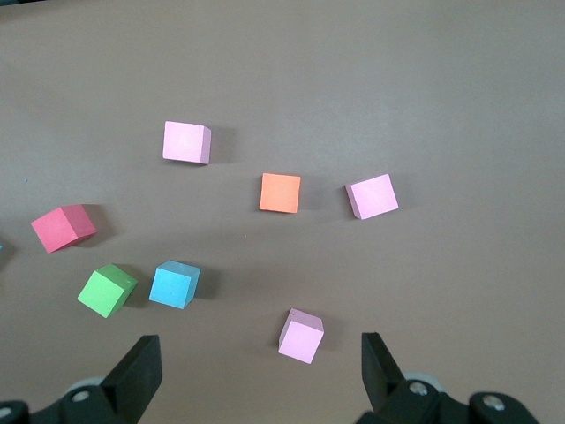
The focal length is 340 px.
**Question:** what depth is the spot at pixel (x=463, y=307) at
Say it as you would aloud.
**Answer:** Sixty-two centimetres

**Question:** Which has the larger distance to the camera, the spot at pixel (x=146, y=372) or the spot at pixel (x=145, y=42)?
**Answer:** The spot at pixel (x=145, y=42)

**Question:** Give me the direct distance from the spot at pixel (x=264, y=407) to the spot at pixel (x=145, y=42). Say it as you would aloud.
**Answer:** Seventy-one centimetres

